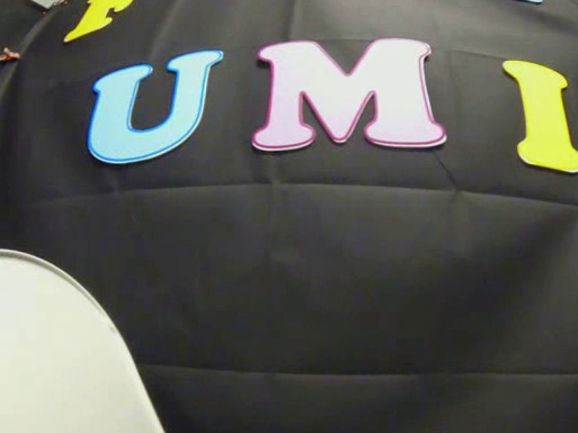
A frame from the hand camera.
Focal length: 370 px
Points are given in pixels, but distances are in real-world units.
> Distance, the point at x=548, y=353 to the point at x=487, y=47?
about 30.7 in
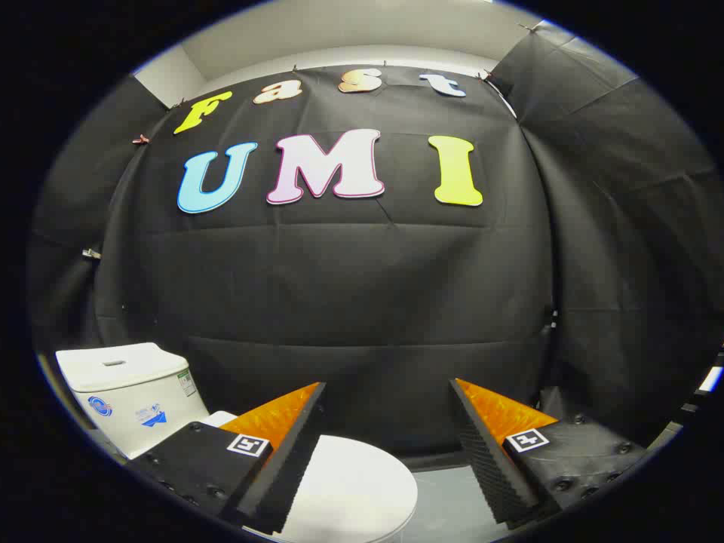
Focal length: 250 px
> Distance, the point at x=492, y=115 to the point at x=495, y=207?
about 20.9 in
